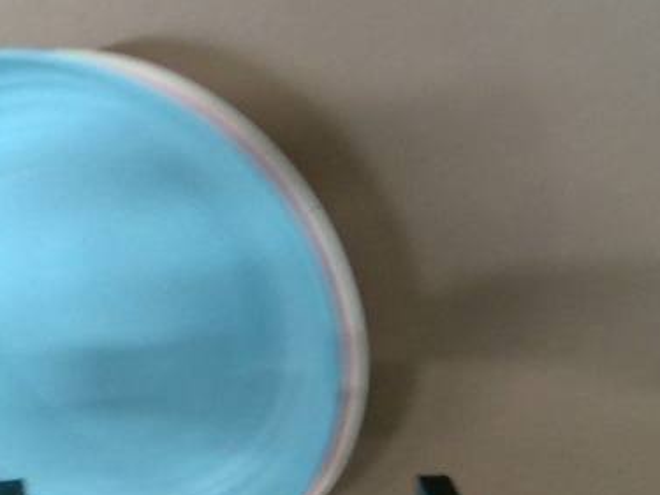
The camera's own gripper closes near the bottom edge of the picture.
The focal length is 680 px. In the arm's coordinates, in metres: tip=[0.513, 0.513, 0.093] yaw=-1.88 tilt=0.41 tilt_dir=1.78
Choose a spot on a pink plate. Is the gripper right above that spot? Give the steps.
Pink plate: pixel (354, 363)
Spot straight below the gripper: (309, 361)
Gap right in the picture ≈ 0.016 m
Gap up in the picture ≈ 0.004 m
Picture right, in the arm's axes = (cos(yaw), sin(yaw)) = (cos(-1.88), sin(-1.88)) = (-0.304, -0.953)
Picture up, in the arm's axes = (-sin(yaw), cos(yaw)) = (0.953, -0.304)
Move = gap right × picture right + gap up × picture up = 0.016 × (-0.304, -0.953) + 0.004 × (0.953, -0.304) = (-0.001, -0.016) m
Target = tip + move = (0.513, 0.513) + (-0.001, -0.016) = (0.512, 0.497) m
Distance to move = √((-0.001)² + (-0.016)²) = 0.016 m
Lined up (within 0.02 m)? 0.016 < 0.02, so yes
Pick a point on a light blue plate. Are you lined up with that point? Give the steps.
Light blue plate: pixel (66, 317)
Spot straight below the gripper: (309, 361)
Gap right in the picture ≈ -0.094 m
Gap up in the picture ≈ 0.002 m
Picture right, in the arm's axes = (cos(yaw), sin(yaw)) = (cos(-1.88), sin(-1.88)) = (-0.304, -0.953)
Picture up, in the arm's axes = (-sin(yaw), cos(yaw)) = (0.953, -0.304)
Move = gap right × picture right + gap up × picture up = -0.094 × (-0.304, -0.953) + 0.002 × (0.953, -0.304) = (0.030, 0.089) m
Target = tip + move = (0.513, 0.513) + (0.030, 0.089) = (0.543, 0.602) m
Distance to move = √(0.030² + 0.089²) = 0.094 m
Lined up (within 0.02 m)? 0.094 ≥ 0.02, so no
